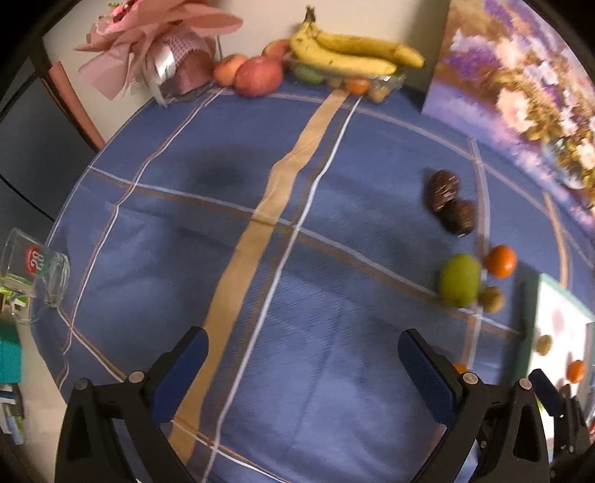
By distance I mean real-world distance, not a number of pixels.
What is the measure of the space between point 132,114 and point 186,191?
0.35 meters

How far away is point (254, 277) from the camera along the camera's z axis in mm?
188

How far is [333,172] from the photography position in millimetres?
222

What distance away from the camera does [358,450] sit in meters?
0.14

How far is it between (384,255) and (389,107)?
251 mm

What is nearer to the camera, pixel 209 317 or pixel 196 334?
pixel 196 334

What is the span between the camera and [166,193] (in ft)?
0.73

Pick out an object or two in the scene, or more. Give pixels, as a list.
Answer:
- glass mug [33, 275]
- pink-wrapped bouquet [159, 41]

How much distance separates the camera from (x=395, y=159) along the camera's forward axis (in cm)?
22.9

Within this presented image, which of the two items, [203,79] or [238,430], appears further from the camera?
[203,79]

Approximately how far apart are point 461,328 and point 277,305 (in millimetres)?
171

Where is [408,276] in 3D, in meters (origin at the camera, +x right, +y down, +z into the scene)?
(0.095, 0.013, 0.186)

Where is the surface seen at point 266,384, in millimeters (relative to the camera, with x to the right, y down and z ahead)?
(-27, 97, 160)

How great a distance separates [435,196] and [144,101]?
0.58 m

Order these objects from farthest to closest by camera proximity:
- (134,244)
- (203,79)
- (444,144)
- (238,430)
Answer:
(203,79)
(444,144)
(134,244)
(238,430)

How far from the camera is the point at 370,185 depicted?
0.711ft

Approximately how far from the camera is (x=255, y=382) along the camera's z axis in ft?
0.53

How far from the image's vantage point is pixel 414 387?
0.15 m
